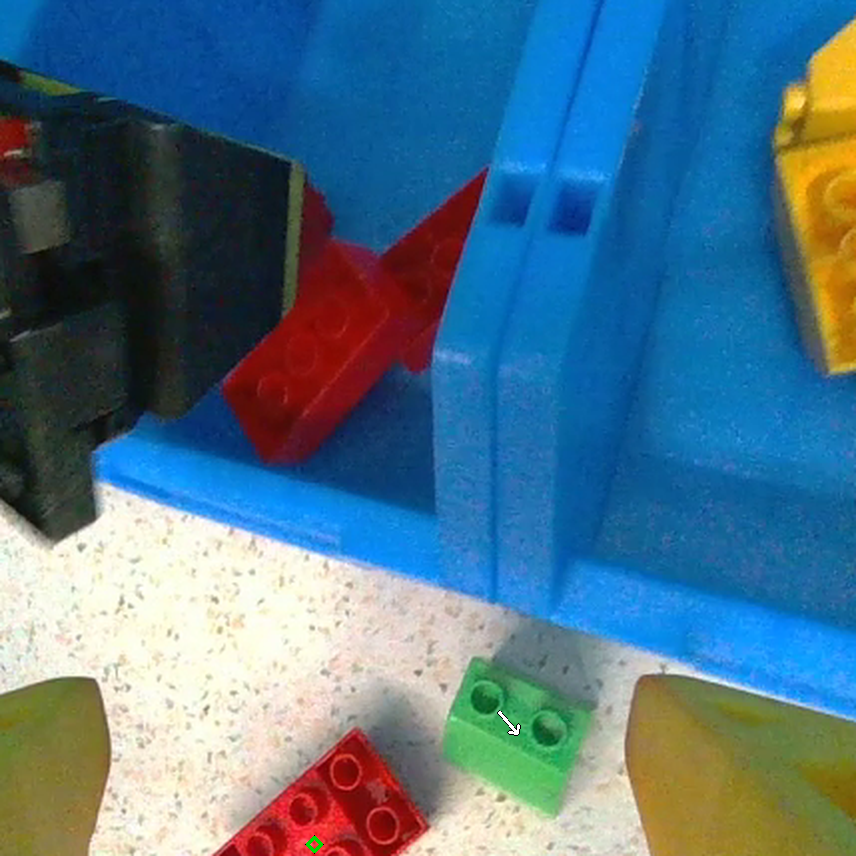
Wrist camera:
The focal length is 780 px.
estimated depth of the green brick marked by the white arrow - 19cm
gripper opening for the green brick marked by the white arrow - 3cm
